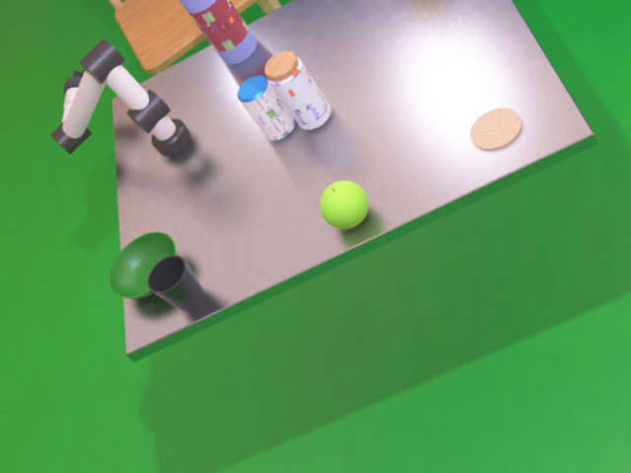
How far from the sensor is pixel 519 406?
2.009 meters

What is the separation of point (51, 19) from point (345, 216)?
293.6 centimetres

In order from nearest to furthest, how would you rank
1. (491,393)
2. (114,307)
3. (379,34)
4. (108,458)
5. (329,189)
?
(329,189) → (379,34) → (491,393) → (108,458) → (114,307)

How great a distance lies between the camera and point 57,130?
1985mm

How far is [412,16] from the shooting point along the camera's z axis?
1.844 metres

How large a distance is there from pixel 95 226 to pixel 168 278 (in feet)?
4.868

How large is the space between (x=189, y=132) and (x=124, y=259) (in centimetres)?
33.4

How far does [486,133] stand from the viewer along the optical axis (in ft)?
5.145

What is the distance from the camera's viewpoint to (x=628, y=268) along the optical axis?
82.01 inches

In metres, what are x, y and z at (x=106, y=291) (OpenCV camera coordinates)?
(-0.643, 0.169, 2.839)

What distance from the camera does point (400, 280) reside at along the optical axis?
2.354 m

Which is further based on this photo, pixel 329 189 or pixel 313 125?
pixel 313 125

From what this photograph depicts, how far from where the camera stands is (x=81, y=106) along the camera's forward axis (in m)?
1.898

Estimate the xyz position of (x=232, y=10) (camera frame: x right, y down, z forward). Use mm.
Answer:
(-177, -479, 1952)

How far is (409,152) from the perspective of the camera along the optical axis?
163.0 cm

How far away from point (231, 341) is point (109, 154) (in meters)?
1.077

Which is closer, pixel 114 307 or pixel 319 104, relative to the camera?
pixel 319 104
